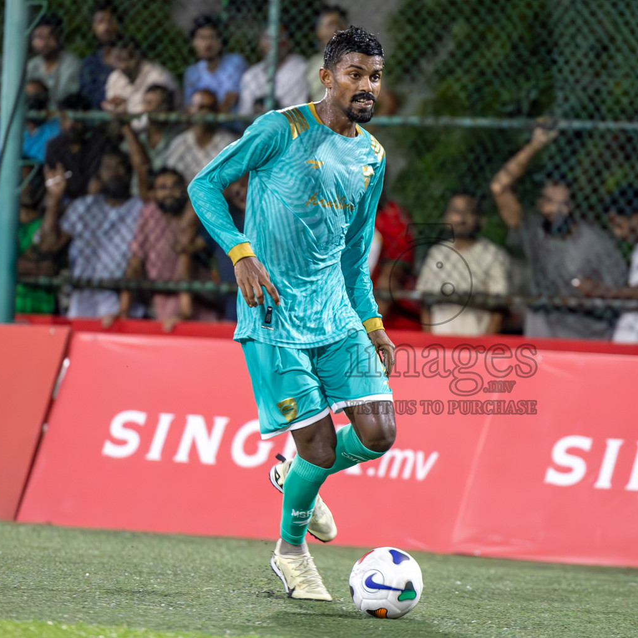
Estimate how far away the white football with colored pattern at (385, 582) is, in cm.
814.1
